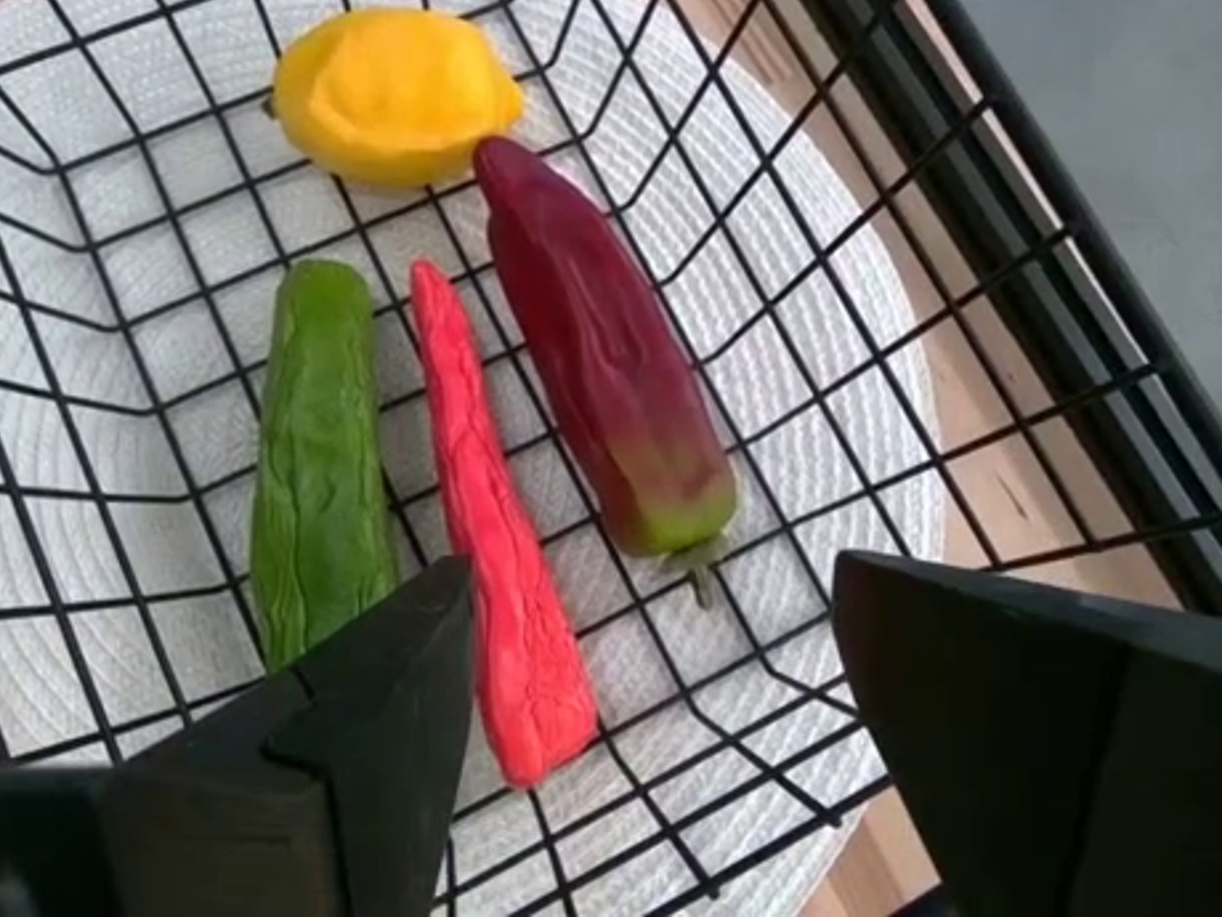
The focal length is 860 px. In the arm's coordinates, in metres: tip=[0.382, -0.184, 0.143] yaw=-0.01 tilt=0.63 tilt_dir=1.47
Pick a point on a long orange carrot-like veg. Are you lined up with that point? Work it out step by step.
Long orange carrot-like veg: at (529, 673)
Where the gripper would land if lowered vertically: (587, 637)
Gap right in the picture ≈ -0.017 m
Gap up in the picture ≈ -0.010 m
Picture right, in the arm's axes = (cos(yaw), sin(yaw)) = (cos(-0.01), sin(-0.01)) = (1.000, -0.010)
Picture up, in the arm's axes = (-sin(yaw), cos(yaw)) = (0.010, 1.000)
Move = gap right × picture right + gap up × picture up = -0.017 × (1.000, -0.010) + (-0.010) × (0.010, 1.000) = (-0.017, -0.010) m
New position = tip + move = (0.382, -0.184) + (-0.017, -0.010) = (0.365, -0.194) m
Length of the move = √((-0.017)² + (-0.010)²) = 0.01972 m
Lined up (within 0.02 m)? 0.01972 < 0.02, so yes
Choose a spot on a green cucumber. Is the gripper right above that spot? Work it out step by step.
Green cucumber: at (325, 570)
Where the gripper would land if lowered vertically: (587, 637)
Gap right in the picture ≈ -0.067 m
Gap up in the picture ≈ 0.014 m
Picture right, in the arm's axes = (cos(yaw), sin(yaw)) = (cos(-0.01), sin(-0.01)) = (1.000, -0.010)
Picture up, in the arm's axes = (-sin(yaw), cos(yaw)) = (0.010, 1.000)
Move = gap right × picture right + gap up × picture up = -0.067 × (1.000, -0.010) + 0.014 × (0.010, 1.000) = (-0.067, 0.015) m
New position = tip + move = (0.382, -0.184) + (-0.067, 0.015) = (0.315, -0.169) m
Length of the move = √((-0.067)² + 0.015²) = 0.069 m
Lined up (within 0.02 m)? 0.069 ≥ 0.02, so no
